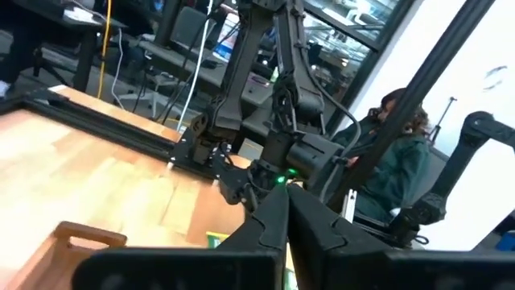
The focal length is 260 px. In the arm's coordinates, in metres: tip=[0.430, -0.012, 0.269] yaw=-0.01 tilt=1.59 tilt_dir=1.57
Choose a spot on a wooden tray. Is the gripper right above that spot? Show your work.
Wooden tray: at (45, 273)
Spot straight below the gripper: below the image
Offset right in the image: about -0.142 m
Offset up in the image: about 0.113 m
Image right, in the arm's axes = (cos(yaw), sin(yaw)) = (cos(-0.01), sin(-0.01)) = (1.000, -0.010)
Image up, in the arm's axes = (-sin(yaw), cos(yaw)) = (0.010, 1.000)
Move = offset right * image right + offset up * image up = -0.142 * (1.000, -0.010) + 0.113 * (0.010, 1.000) = (-0.141, 0.114) m
New position = tip + move = (0.430, -0.012) + (-0.141, 0.114) = (0.289, 0.102) m
Distance to move = sqrt((-0.141)^2 + 0.114^2) = 0.181 m
Lined up (within 0.02 m)? 0.181 >= 0.02, so no
